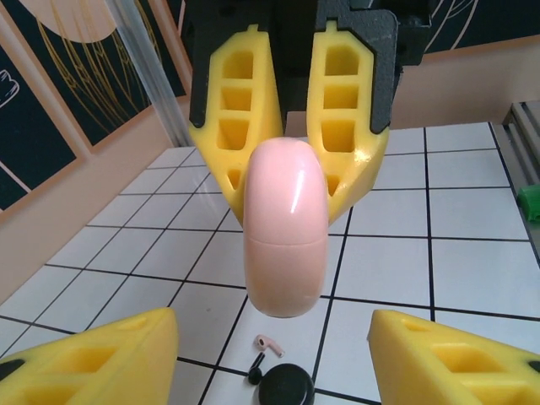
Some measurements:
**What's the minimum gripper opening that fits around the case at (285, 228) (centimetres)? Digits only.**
2.1

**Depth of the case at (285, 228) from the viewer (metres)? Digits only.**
0.079

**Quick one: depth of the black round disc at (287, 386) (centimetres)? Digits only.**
29.0

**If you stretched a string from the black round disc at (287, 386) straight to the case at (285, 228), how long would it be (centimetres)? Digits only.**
26.2

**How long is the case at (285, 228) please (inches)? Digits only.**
1.9

